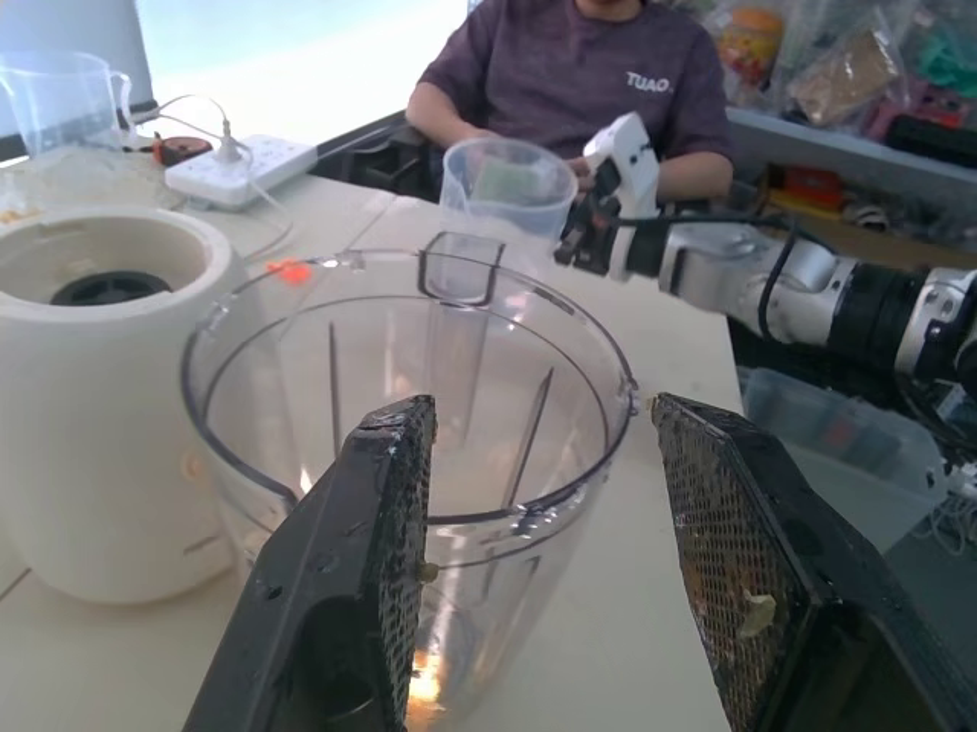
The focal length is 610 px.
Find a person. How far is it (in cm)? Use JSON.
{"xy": [597, 69], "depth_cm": 101.0}
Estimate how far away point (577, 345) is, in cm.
21.5
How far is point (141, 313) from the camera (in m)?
0.228
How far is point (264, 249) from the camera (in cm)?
59.9
